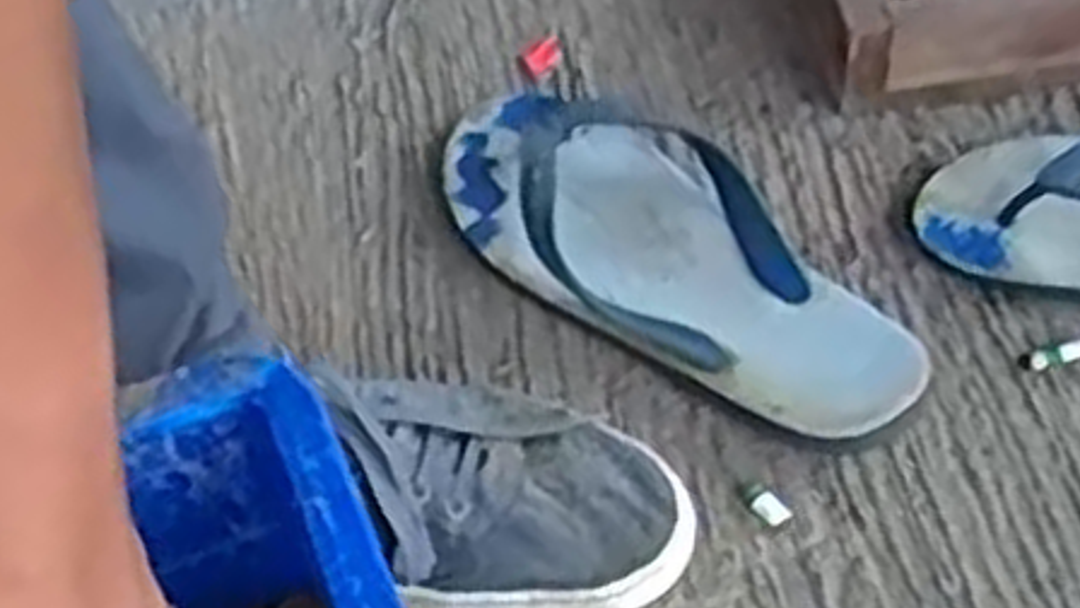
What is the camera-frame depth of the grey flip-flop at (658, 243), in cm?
73.4
